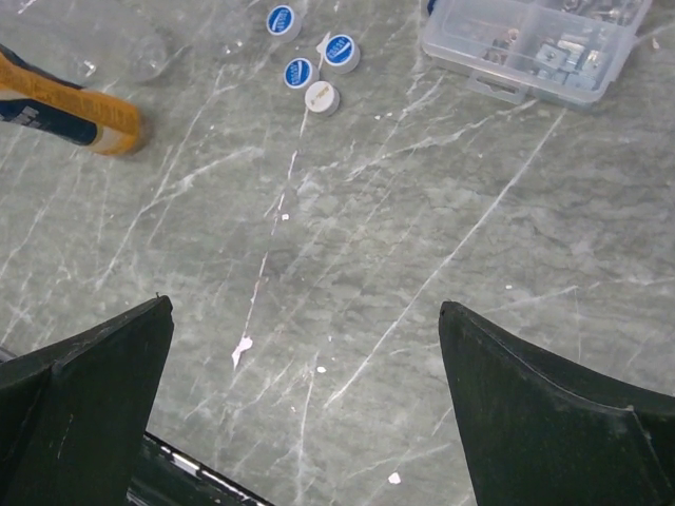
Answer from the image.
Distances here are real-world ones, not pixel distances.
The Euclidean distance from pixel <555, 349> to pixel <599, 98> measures 18.0 centimeters.
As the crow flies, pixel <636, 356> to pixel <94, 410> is 35.2 centimeters.
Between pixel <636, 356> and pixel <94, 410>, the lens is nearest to pixel <94, 410>.
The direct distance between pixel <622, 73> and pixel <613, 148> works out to 5.6 centimeters.
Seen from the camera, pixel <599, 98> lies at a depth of 31.5 centimeters.
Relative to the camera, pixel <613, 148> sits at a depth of 34.0 centimeters.
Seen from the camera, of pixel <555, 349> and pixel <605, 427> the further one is pixel <555, 349>.
